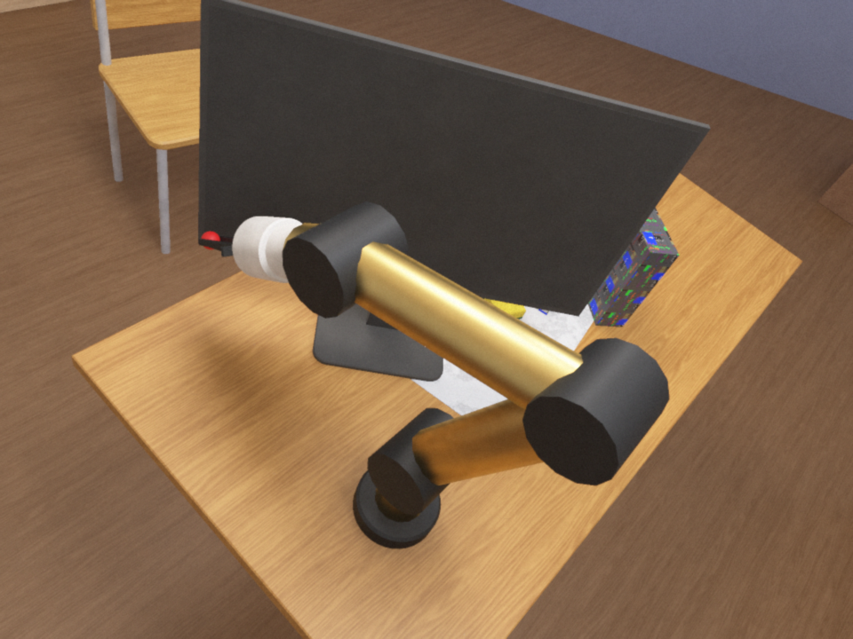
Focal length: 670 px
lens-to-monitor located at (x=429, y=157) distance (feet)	2.8
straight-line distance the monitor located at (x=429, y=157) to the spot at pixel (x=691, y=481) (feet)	5.8
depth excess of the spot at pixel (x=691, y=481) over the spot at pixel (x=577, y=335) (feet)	3.1
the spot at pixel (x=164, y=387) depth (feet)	3.2
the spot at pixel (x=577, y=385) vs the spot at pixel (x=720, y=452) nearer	spot at pixel (x=577, y=385)
